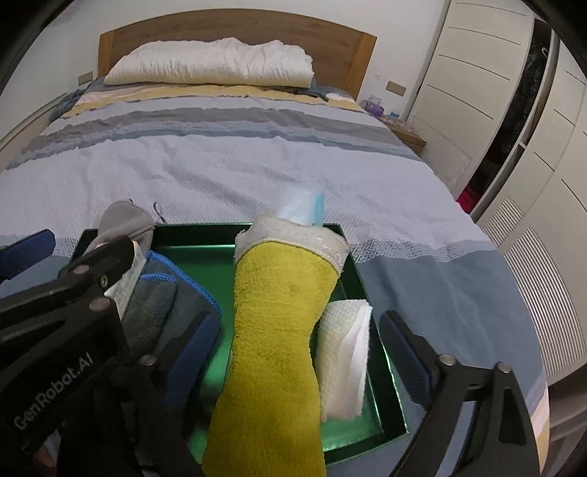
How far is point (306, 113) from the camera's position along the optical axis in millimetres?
576

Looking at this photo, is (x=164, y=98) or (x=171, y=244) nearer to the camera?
(x=171, y=244)

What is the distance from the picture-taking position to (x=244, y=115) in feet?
1.570

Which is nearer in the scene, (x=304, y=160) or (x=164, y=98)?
(x=304, y=160)

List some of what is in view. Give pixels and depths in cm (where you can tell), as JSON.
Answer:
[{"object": "green tray", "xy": [206, 234], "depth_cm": 18.3}, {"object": "white pillow", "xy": [208, 62]}, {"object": "white wardrobe", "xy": [477, 92]}, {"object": "grey cloth", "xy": [124, 219]}, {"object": "blue mask pack", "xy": [305, 204]}, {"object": "rolled yellow towel", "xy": [275, 331]}]

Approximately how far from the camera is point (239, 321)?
0.334 feet

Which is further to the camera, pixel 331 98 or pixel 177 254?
pixel 331 98

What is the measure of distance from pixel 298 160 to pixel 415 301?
10.53 inches

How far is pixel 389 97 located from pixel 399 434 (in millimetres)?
1631

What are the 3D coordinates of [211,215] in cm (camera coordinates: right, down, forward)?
(-8.3, -3.9, 22.5)

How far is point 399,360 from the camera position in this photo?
0.279ft

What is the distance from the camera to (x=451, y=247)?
288mm

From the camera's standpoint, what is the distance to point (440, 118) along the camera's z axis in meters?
0.994

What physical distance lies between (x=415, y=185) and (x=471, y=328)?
0.984ft

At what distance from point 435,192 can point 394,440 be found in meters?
0.453

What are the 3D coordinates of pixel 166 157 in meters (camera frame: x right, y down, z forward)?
(-0.193, -0.146, 0.290)

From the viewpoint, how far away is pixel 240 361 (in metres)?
0.088

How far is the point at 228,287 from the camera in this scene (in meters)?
0.173
